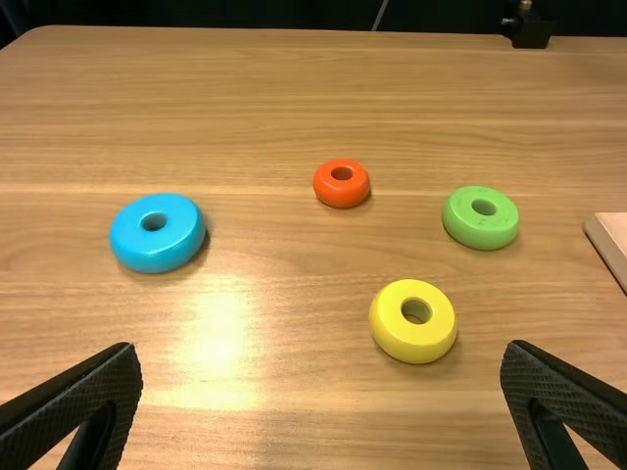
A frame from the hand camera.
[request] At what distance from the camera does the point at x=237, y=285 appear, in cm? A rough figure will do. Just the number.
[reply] 24
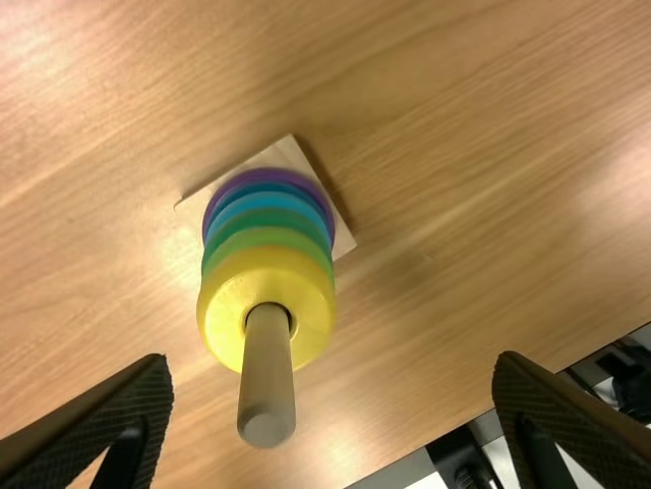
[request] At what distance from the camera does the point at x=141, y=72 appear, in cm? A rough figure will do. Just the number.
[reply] 23
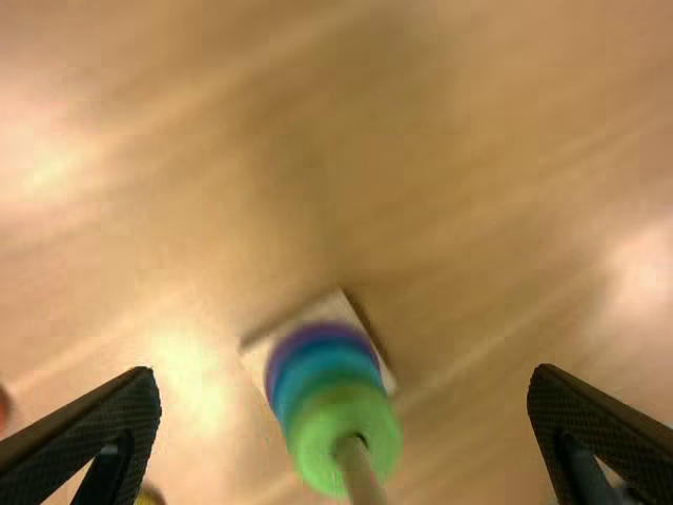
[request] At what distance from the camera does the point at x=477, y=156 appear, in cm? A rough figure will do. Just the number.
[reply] 32
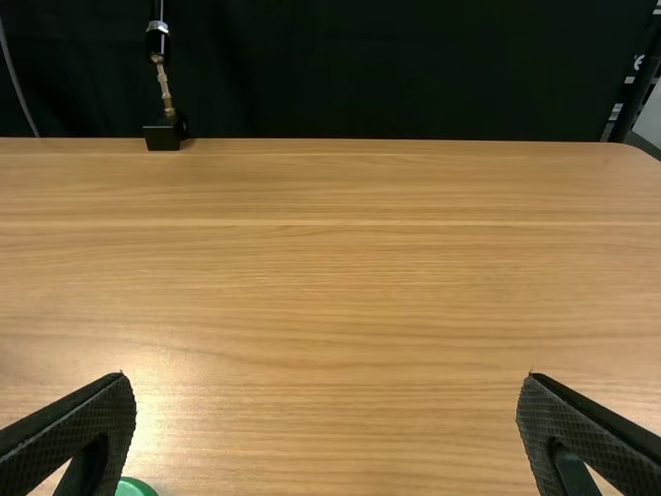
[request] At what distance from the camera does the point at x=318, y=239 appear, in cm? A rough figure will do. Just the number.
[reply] 39
